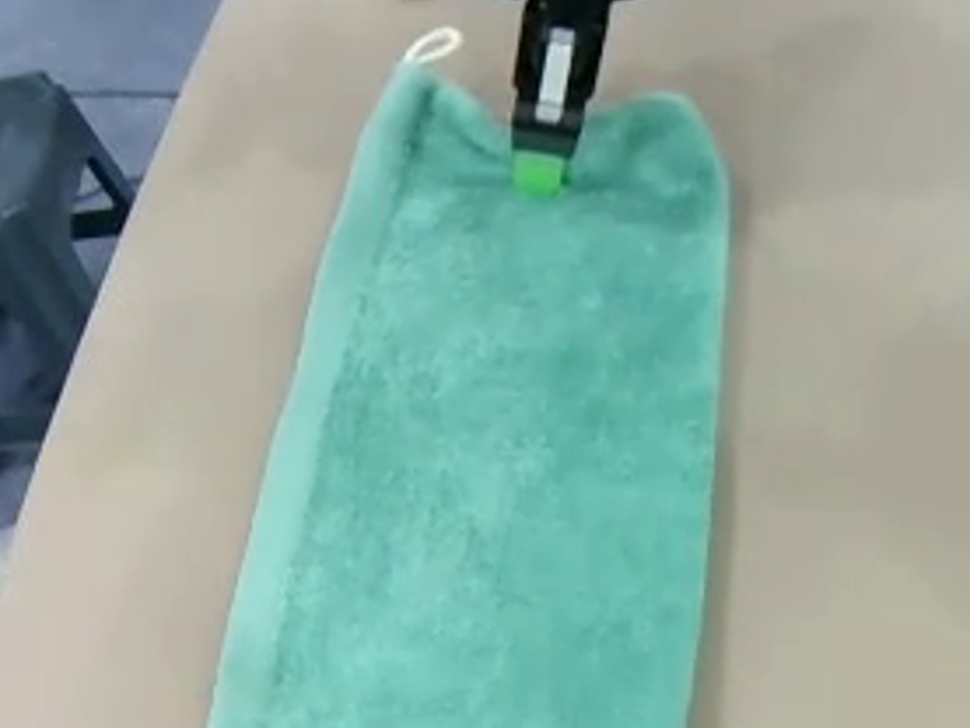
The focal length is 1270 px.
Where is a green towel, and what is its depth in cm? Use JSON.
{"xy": [467, 610], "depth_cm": 46.7}
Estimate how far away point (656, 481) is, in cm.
49.2
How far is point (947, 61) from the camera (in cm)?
61.8
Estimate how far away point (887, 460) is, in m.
0.502
